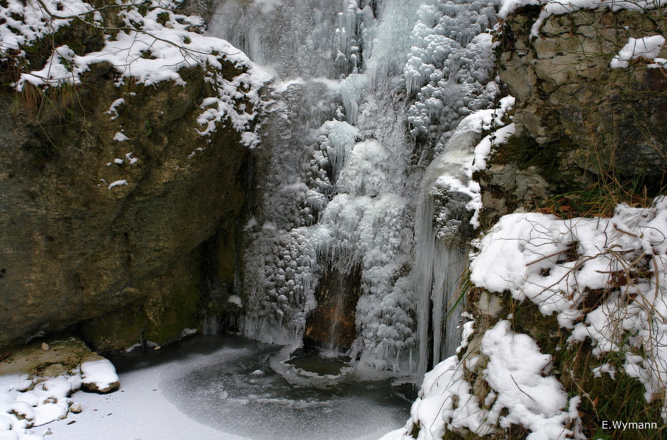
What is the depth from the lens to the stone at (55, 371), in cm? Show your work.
Edge pixels: (42, 372), (65, 368)
True size parallel to the image plane ≈ 22.4 cm
Apparent size = √((65 - 42)² + (372 - 368)²) = 23 px
Focal length ≈ 440 px
Distance = focal length · true size / apparent size = 440 · 22.4 / 23 = 428.5 cm
